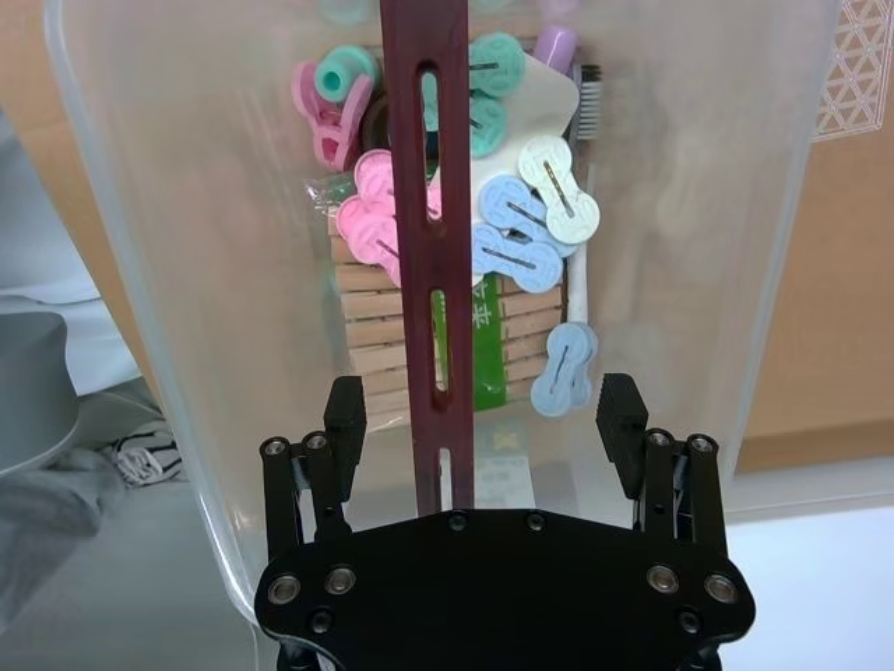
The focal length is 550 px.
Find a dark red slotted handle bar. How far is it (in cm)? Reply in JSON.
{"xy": [423, 31], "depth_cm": 11.2}
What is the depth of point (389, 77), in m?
0.117
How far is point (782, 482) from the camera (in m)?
0.373
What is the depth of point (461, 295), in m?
0.139
